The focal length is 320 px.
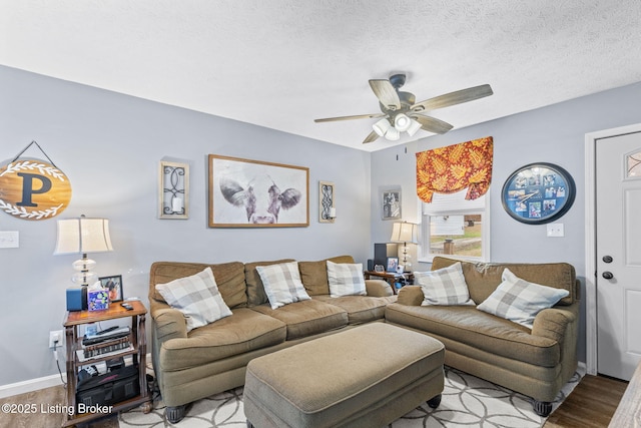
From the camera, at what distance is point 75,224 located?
2.32m

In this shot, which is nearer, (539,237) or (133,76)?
(133,76)

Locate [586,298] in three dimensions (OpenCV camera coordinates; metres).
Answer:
(2.41, 0.76, 2.87)

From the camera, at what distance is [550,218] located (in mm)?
3098

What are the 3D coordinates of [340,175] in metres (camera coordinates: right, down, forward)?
(0.28, -0.55, 4.58)

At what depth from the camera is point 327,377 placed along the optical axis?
1714mm

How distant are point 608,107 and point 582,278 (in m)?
1.54

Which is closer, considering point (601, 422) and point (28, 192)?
point (601, 422)

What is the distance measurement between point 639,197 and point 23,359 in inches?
203

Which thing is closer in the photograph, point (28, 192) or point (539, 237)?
point (28, 192)

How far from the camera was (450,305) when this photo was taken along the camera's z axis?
312 centimetres

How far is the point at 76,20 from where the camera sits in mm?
1868

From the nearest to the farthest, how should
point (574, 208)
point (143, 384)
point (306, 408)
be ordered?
1. point (306, 408)
2. point (143, 384)
3. point (574, 208)

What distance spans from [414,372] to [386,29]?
2.12 meters

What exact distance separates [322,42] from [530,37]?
4.37 ft

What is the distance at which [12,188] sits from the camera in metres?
2.42

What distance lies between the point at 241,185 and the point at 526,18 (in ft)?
9.29

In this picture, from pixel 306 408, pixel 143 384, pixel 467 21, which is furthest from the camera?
pixel 143 384

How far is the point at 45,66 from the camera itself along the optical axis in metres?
2.41

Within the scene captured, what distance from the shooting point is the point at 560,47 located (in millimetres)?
2131

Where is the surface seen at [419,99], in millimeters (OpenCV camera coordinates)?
(921, -1066, 2951)

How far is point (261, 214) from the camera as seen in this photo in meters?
3.73

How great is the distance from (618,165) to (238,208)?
11.8ft
